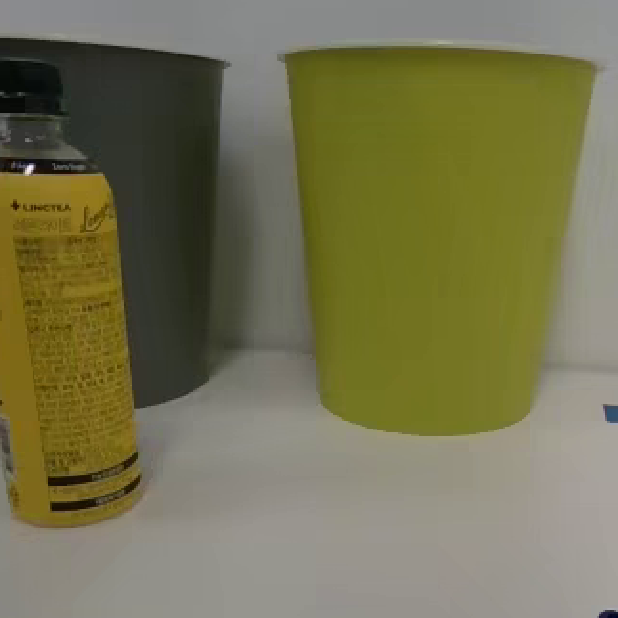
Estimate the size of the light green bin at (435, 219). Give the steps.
Actual size ≈ 22.6 cm
Opposite edges: (441, 46), (441, 433)
Apparent size = 433 - 46 = 387 px
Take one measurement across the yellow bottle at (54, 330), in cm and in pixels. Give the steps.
Actual size ≈ 20.3 cm
Opposite edges: (16, 61), (82, 523)
Apparent size = sqrt((82 - 16)^2 + (523 - 61)^2) = 467 px
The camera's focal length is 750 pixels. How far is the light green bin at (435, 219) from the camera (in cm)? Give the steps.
Distance = focal length * actual size / apparent size = 750 * 22.6 / 387 = 43.8 cm
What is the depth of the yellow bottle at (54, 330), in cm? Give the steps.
Distance = focal length * actual size / apparent size = 750 * 20.3 / 467 = 32.6 cm
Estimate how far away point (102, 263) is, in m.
0.331
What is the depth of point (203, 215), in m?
0.520
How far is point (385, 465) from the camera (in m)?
0.444
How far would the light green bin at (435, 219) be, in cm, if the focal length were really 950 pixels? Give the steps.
Distance = focal length * actual size / apparent size = 950 * 22.6 / 387 = 55.5 cm
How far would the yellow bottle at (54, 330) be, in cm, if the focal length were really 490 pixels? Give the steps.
Distance = focal length * actual size / apparent size = 490 * 20.3 / 467 = 21.3 cm
